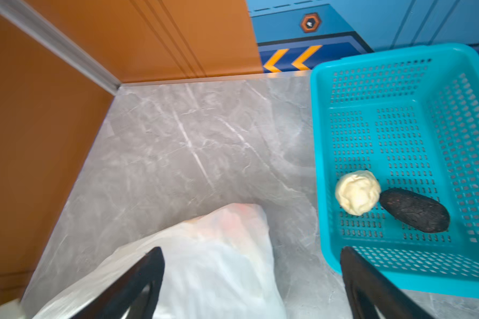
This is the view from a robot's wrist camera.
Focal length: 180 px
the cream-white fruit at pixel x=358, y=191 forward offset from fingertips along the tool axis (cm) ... 18.6
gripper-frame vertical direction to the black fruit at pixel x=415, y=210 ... down
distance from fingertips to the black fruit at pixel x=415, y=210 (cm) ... 32.6
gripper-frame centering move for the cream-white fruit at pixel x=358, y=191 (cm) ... 17.6 to the right and 10.0 down
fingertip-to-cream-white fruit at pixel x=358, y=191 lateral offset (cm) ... 17.6 to the right
